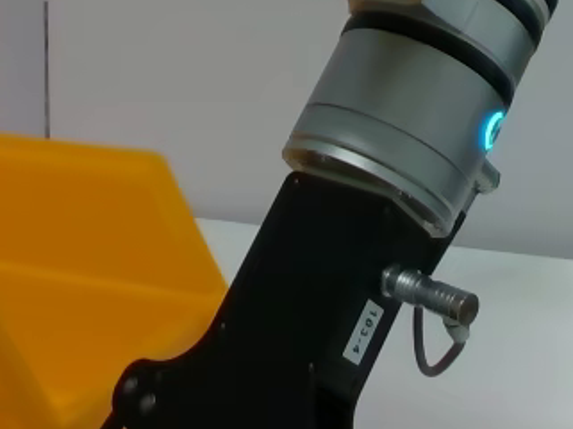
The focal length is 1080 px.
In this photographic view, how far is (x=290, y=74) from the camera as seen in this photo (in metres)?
0.79

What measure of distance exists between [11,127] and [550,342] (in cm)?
41.2

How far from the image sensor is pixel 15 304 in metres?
0.52

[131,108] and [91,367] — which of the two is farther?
[131,108]

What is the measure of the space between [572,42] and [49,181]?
0.40 m

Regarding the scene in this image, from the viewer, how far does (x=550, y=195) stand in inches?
30.27

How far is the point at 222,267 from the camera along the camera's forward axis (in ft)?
2.34

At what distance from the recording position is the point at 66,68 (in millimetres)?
824

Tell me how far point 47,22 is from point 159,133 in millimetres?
117

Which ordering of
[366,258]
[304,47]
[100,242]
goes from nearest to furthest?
1. [366,258]
2. [100,242]
3. [304,47]

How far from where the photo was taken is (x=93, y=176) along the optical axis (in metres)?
0.49

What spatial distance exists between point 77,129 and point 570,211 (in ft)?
1.22

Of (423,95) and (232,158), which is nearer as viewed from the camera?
(423,95)

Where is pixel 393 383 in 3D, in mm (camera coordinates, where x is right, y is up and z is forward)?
(53, -84, 548)

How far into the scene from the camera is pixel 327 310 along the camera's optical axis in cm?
30.3

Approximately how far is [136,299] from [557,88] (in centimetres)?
38.1

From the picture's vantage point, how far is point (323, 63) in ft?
2.56

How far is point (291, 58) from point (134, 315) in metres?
0.34

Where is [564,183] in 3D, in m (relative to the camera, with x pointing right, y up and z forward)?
(0.197, 0.022, 0.764)

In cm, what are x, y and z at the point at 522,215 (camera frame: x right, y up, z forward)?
(17.0, -0.1, 77.8)

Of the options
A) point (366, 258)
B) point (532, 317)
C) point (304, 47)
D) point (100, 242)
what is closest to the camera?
point (366, 258)

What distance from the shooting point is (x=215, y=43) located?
79.3 centimetres

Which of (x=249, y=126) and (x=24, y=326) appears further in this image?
(x=249, y=126)
